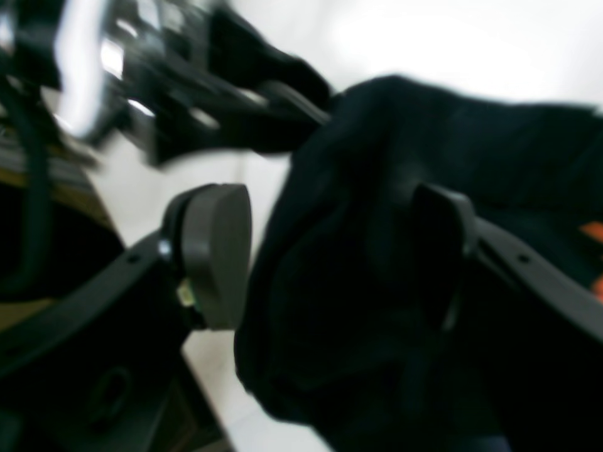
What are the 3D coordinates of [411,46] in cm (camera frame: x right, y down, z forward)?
(8.9, -14.5, 27.2)

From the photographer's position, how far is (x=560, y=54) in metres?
0.216

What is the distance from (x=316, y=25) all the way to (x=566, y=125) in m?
0.234

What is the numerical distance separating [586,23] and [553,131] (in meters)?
0.093

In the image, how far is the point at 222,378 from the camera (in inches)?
11.16

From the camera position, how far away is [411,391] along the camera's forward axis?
0.647ft

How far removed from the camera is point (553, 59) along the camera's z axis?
0.218 metres

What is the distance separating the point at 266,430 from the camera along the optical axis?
0.253 metres

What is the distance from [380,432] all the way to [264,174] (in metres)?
0.218

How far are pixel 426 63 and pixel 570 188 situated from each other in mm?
143

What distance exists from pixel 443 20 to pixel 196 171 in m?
0.258

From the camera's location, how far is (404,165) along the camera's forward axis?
22.6cm

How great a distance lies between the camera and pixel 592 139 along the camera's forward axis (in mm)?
190

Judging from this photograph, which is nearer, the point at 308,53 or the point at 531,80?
the point at 531,80

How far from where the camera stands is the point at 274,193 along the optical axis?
302mm

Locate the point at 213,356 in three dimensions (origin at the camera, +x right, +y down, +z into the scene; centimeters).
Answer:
(-7.3, 10.9, 29.2)

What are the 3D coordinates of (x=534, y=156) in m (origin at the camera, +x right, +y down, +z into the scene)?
(0.130, -0.039, 0.182)

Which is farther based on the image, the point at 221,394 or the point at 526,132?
the point at 221,394

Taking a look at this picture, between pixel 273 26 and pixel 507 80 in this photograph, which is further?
pixel 273 26

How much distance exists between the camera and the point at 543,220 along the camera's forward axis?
0.574ft
